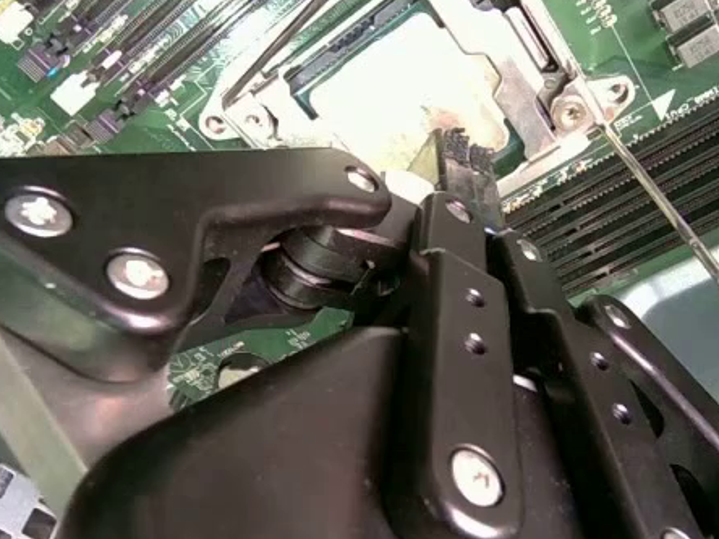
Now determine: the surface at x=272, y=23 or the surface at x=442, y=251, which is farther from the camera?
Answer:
The surface at x=272, y=23, I'd say.
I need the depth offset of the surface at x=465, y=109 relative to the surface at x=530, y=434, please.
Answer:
The surface at x=465, y=109 sits 3.1 inches further back.
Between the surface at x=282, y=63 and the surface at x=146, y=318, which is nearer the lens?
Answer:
The closer one is the surface at x=146, y=318.
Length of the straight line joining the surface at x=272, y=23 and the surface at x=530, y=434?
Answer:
Close to 4.8 inches.
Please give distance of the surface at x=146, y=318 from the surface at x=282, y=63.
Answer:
Close to 4.4 inches.
